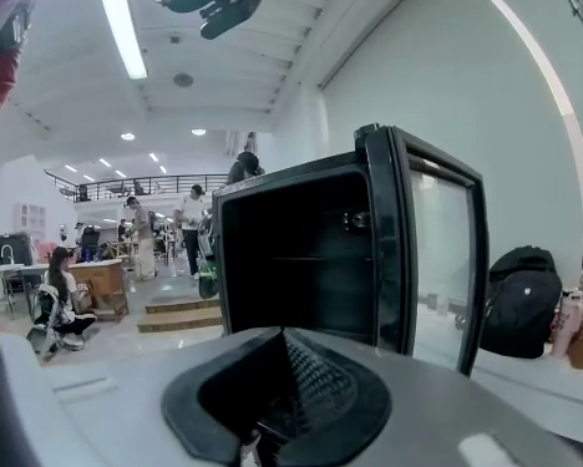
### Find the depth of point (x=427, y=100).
About 0.86 m.

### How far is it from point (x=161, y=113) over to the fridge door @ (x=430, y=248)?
About 3.35 m.

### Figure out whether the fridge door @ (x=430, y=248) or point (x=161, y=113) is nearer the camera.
The fridge door @ (x=430, y=248).

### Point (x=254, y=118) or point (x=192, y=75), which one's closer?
Point (x=192, y=75).

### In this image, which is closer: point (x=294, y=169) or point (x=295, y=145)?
Point (x=294, y=169).

